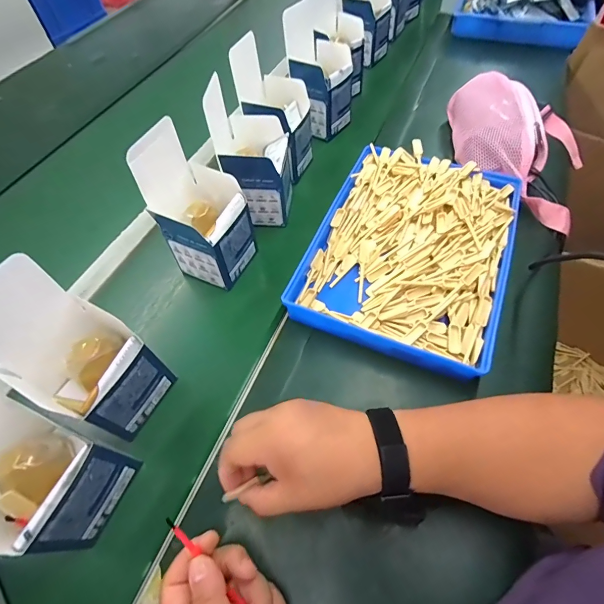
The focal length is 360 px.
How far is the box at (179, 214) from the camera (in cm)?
43.3
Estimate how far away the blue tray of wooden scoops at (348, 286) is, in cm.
47.1
